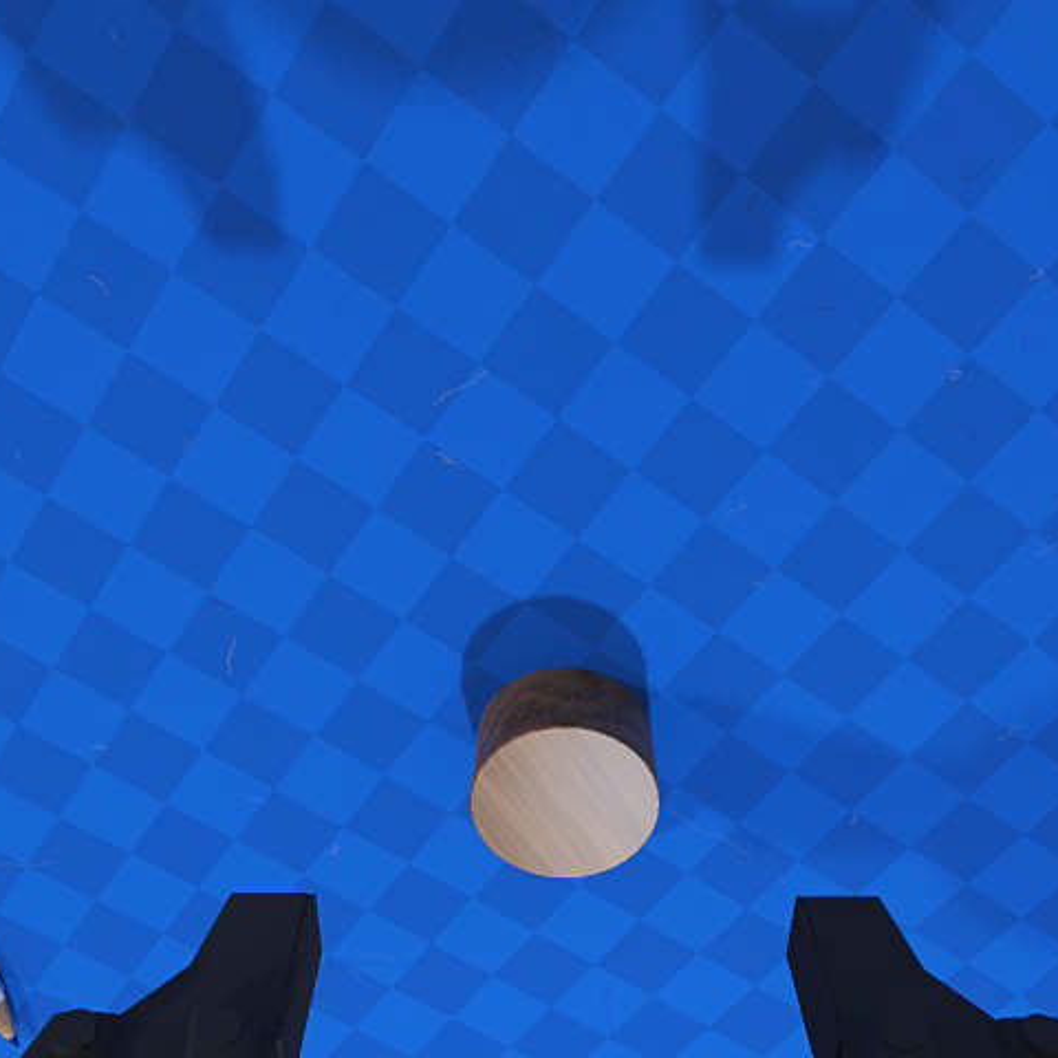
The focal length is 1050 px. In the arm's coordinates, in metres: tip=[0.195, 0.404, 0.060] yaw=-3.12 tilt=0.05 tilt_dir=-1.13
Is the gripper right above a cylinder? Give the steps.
Cylinder: at (565, 774)
Where the gripper would land: (554, 612)
Offset right in the picture ≈ 0.002 m
Offset up in the picture ≈ -0.022 m
Picture right, in the arm's axes = (cos(yaw), sin(yaw)) = (cos(-3.12), sin(-3.12)) = (-1.000, -0.022)
Picture up, in the arm's axes = (-sin(yaw), cos(yaw)) = (0.022, -1.000)
Move = offset right × picture right + offset up × picture up = 0.002 × (-1.000, -0.022) + (-0.022) × (0.022, -1.000) = (-0.002, 0.022) m
New position = tip + move = (0.195, 0.404) + (-0.002, 0.022) = (0.193, 0.426) m
Length of the move = √((-0.002)² + 0.022²) = 0.022 m
Lined up (within 0.02 m)? 0.022 ≥ 0.02, so no
